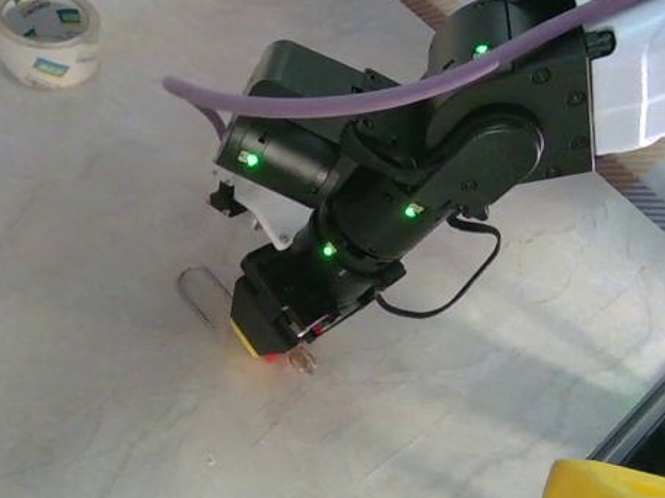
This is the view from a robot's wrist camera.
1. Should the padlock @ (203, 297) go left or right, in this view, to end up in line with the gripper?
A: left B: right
B
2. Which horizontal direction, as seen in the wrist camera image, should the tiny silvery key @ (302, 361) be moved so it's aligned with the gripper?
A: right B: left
B
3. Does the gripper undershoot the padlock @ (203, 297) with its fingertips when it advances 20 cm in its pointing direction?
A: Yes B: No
A
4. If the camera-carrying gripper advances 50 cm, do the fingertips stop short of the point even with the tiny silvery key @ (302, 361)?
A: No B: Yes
A
